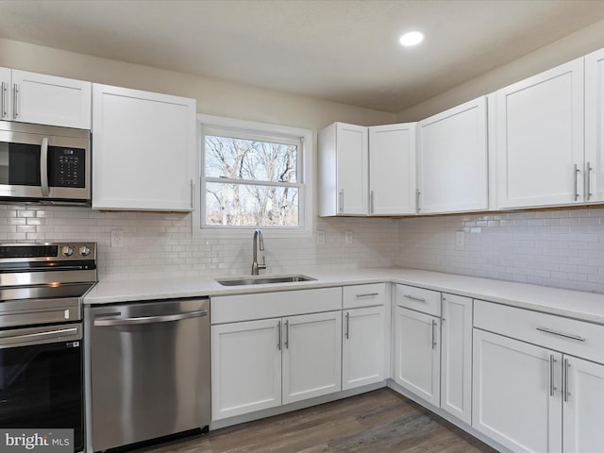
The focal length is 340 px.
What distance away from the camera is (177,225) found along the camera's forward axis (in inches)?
104

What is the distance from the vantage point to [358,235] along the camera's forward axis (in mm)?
3377

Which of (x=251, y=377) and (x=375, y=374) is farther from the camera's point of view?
(x=375, y=374)

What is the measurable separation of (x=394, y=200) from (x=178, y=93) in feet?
6.49

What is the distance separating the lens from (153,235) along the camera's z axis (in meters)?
2.57

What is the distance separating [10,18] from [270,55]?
1541mm

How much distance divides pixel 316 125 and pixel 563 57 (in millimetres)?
1861

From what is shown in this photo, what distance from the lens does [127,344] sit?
1.90 m

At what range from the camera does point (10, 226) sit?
7.17ft

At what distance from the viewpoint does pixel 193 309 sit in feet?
6.69

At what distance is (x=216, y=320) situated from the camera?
6.91 feet

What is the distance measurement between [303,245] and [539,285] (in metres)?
1.80

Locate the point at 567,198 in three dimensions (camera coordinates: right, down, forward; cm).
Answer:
(145, -15, 185)

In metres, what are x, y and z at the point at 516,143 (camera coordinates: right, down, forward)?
(1.33, -0.51, 2.10)

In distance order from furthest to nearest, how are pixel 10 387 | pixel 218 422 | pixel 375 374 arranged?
pixel 375 374 → pixel 218 422 → pixel 10 387

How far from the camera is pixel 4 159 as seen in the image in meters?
1.89

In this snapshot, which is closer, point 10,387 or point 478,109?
point 10,387

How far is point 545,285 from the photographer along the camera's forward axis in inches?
89.0

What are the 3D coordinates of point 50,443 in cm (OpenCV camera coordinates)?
(-127, 110, 172)

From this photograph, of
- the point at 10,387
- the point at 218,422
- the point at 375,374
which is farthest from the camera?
the point at 375,374

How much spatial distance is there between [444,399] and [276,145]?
7.82 ft

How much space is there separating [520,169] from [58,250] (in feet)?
9.73
